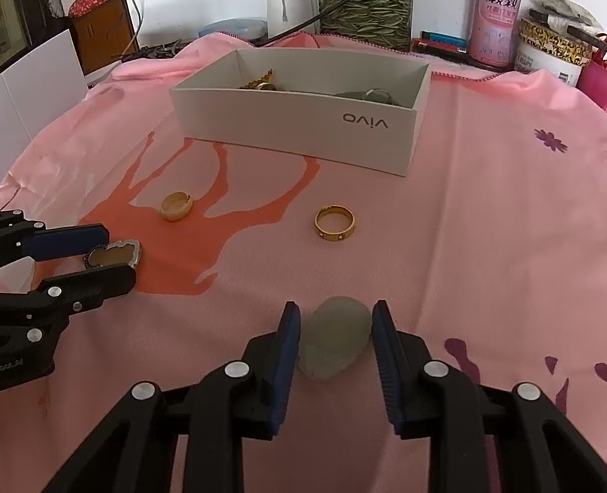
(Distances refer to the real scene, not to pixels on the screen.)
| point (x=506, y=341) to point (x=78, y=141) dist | 43cm |
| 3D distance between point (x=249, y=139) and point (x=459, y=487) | 22cm |
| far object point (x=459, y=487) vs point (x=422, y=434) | Point (x=422, y=434) |
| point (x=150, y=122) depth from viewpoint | 27cm |
